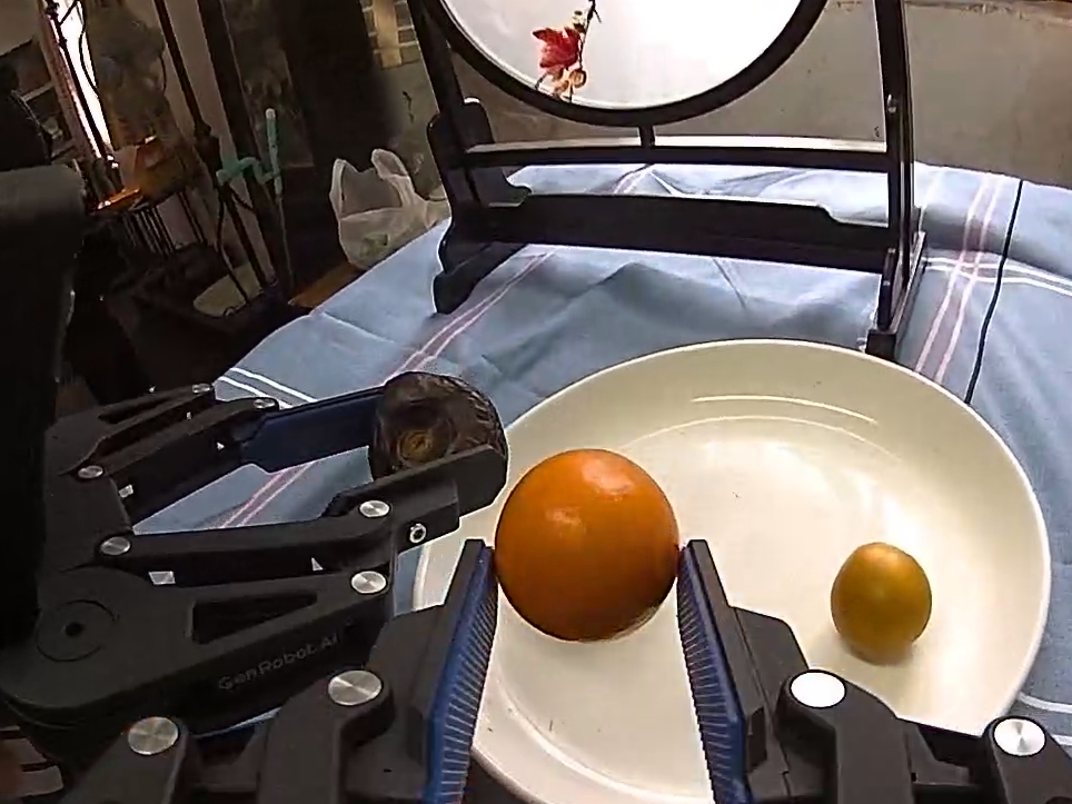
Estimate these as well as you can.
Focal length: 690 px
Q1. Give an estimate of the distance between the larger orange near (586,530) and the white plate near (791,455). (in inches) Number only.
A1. 9

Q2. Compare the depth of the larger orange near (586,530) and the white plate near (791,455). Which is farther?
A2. white plate

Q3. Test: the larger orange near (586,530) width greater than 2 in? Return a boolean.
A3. false

